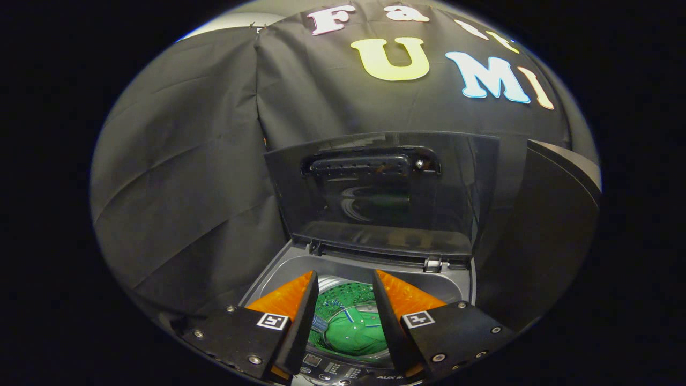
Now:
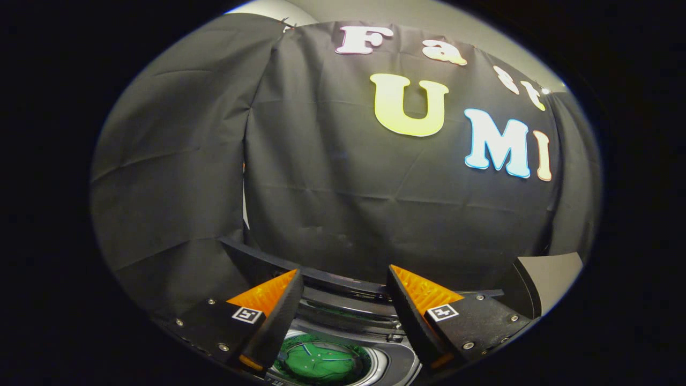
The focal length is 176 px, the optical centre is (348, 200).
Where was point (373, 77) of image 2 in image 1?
[353, 44]
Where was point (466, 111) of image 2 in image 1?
[447, 54]
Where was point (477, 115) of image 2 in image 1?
[458, 56]
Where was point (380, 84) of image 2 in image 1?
[362, 48]
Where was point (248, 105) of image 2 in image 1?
[254, 92]
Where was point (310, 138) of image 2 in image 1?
[316, 102]
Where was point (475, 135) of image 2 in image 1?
[463, 71]
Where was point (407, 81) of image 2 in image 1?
[384, 41]
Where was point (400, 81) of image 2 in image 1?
[377, 42]
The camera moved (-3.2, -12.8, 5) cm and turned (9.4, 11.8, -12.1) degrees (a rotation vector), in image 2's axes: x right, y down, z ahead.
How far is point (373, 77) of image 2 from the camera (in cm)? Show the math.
Match in image 1: (353, 44)
Lens distortion: too large to triangulate
Estimated depth ~ 55.1 cm
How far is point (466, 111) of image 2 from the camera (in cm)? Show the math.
Match in image 1: (447, 54)
Lens distortion: too large to triangulate
Estimated depth ~ 52.2 cm
